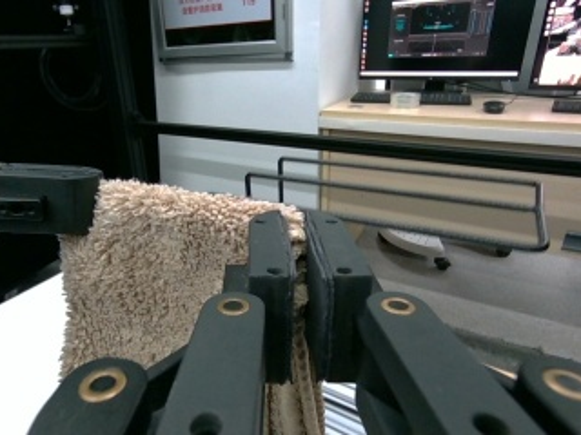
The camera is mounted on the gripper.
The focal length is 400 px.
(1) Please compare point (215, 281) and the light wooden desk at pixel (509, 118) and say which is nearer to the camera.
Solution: Point (215, 281)
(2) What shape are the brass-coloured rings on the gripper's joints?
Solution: Round
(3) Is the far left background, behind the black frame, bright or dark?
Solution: Very dark
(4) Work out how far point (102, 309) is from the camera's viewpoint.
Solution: 135 mm
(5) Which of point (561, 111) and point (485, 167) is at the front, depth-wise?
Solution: Point (485, 167)
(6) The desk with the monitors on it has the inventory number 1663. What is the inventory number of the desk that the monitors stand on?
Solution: 1663
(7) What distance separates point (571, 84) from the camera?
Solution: 1411 mm
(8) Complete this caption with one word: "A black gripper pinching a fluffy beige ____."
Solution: Towel
